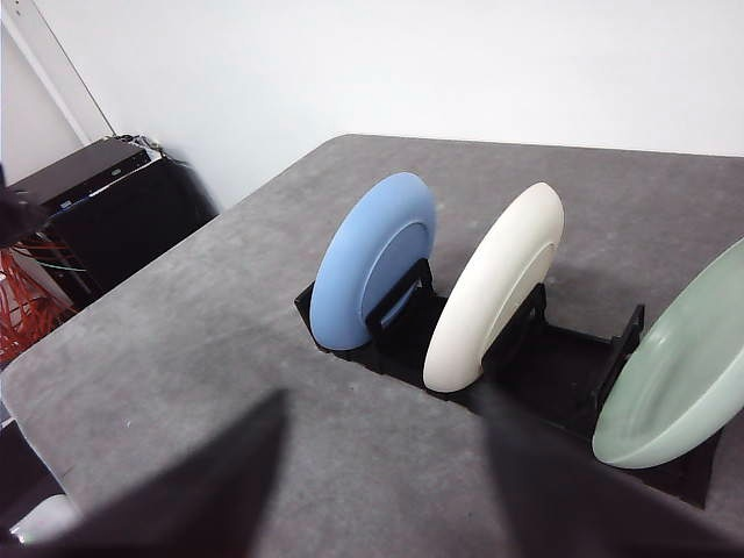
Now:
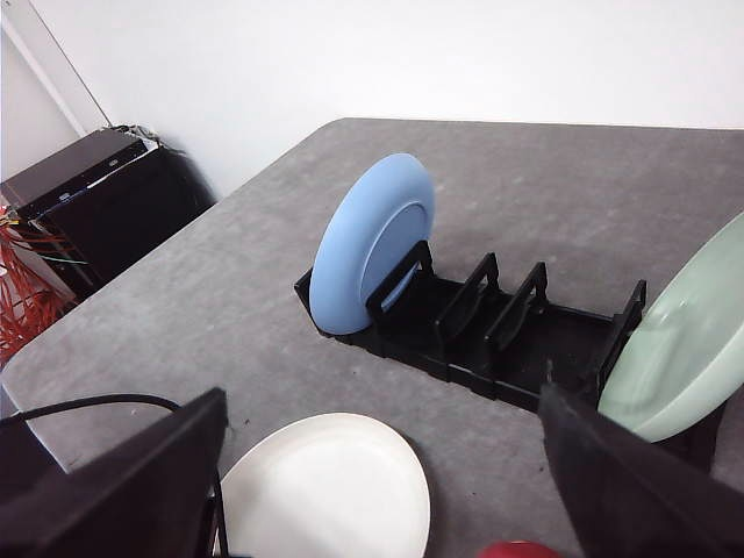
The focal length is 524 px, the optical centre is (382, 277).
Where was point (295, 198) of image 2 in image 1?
[297, 212]
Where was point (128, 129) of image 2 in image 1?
[132, 139]
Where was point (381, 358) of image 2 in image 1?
[379, 375]
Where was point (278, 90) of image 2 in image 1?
[283, 105]
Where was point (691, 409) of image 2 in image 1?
[688, 436]
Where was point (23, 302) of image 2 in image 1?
[20, 309]
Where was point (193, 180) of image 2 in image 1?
[195, 191]
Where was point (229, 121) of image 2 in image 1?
[233, 134]
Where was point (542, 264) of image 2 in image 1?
[541, 285]
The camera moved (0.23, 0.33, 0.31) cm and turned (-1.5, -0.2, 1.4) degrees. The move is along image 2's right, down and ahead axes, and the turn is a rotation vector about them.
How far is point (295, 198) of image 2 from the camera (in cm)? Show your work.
Same point in image 1: (297, 212)
Lens distortion: small
With the camera's turn undone = (297, 212) rotated by (1.5, 0.2, -1.4) degrees = (297, 200)
Parallax in x = 297 − 295 = 2 px, too small to triangulate
Depth ≈ 91.2 cm
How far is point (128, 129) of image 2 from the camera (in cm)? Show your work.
Same point in image 1: (132, 139)
Lens distortion: small
With the camera's turn undone = (132, 139) rotated by (1.5, 0.2, -1.4) degrees = (129, 131)
Parallax in y = 131 − 129 = 2 px, too small to triangulate
Depth ≈ 182.3 cm
